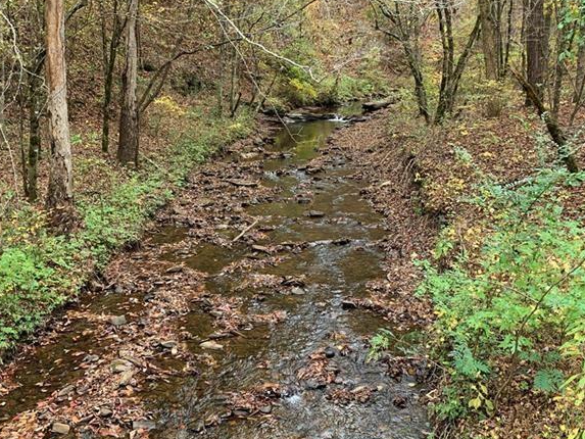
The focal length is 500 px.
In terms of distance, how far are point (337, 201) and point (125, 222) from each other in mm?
5974

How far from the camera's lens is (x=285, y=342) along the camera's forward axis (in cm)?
741

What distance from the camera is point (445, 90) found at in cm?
1539

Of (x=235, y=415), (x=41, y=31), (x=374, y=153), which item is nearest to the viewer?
(x=235, y=415)

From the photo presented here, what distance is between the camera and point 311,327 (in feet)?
25.6

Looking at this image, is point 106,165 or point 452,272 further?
point 106,165

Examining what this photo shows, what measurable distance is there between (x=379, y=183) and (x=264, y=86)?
1565 cm

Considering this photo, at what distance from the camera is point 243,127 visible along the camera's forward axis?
74.0ft

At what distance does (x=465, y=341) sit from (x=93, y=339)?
5.19 m

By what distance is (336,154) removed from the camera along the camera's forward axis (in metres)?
20.2

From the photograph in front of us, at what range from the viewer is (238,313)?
8.24 metres

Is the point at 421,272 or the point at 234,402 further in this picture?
the point at 421,272

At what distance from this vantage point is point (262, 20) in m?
19.6

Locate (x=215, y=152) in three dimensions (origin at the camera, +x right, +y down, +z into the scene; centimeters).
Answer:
(-291, -253, 1904)

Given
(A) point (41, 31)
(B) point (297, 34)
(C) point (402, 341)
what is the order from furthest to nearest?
(B) point (297, 34), (A) point (41, 31), (C) point (402, 341)

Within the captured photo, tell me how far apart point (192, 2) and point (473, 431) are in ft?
50.0

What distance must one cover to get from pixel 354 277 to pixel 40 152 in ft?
29.7

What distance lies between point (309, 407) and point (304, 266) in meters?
4.30

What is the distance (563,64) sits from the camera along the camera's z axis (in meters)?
13.4

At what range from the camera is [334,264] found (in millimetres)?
10072

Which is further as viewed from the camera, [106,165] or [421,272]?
[106,165]

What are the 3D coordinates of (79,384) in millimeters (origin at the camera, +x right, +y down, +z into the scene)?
(-2698, 2086, 6298)

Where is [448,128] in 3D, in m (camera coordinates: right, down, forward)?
(4.70, -2.75, 15.06)
